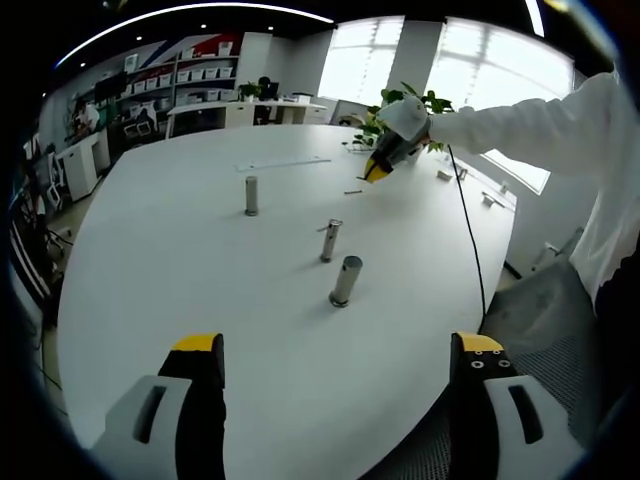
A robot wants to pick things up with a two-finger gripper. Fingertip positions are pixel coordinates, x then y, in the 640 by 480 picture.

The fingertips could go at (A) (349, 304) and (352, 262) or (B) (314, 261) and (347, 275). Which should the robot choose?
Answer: A

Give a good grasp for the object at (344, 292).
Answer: [[328, 275], [363, 288]]

